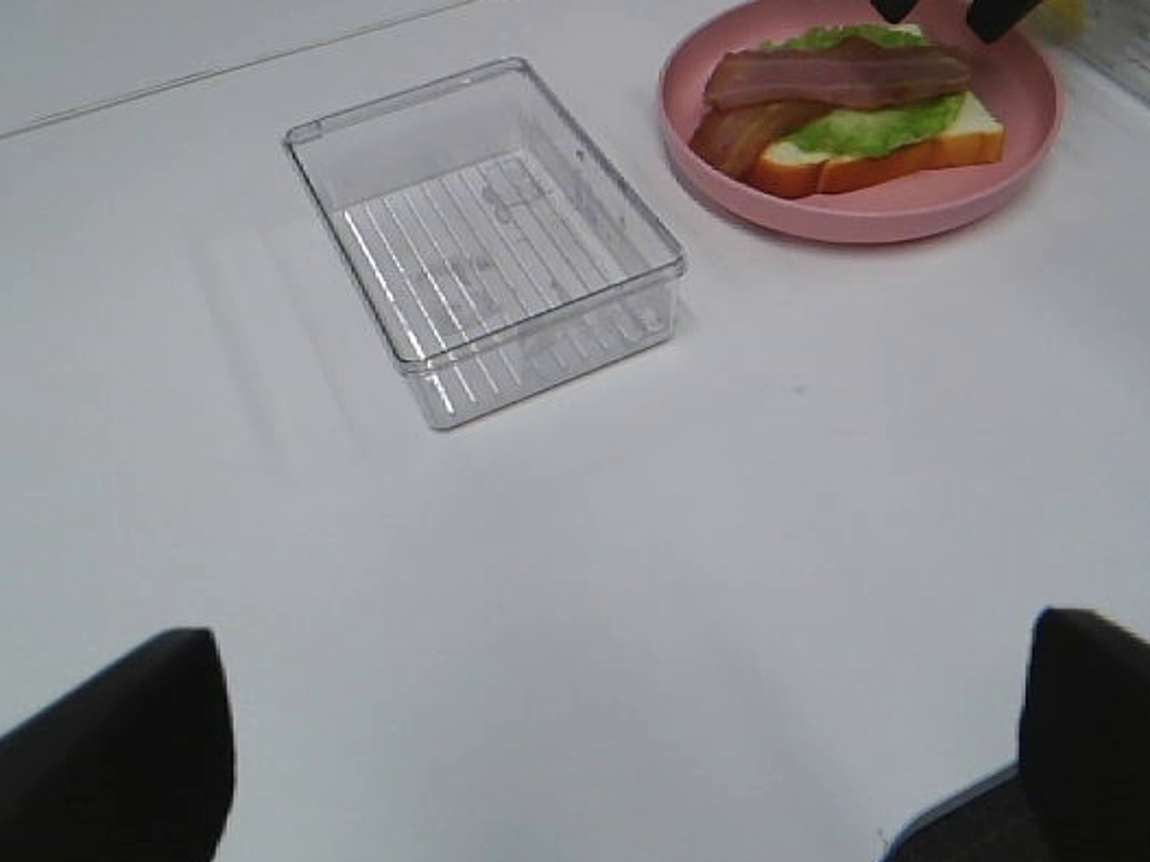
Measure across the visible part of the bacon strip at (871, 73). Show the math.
Actual size ≈ 13.3 cm
Edge pixels: (712, 73), (969, 73)
Size in pixels = 969 − 712 = 257 px
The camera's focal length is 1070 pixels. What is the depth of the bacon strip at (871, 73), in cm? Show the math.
Depth = focal length × actual size ÷ size in pixels = 1070 × 13.3 ÷ 257 = 55.4 cm
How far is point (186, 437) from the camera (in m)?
0.477
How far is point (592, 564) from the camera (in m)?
0.422
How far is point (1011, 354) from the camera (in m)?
0.482
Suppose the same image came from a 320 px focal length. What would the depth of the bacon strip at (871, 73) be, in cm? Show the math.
Depth = focal length × actual size ÷ size in pixels = 320 × 13.3 ÷ 257 = 16.6 cm
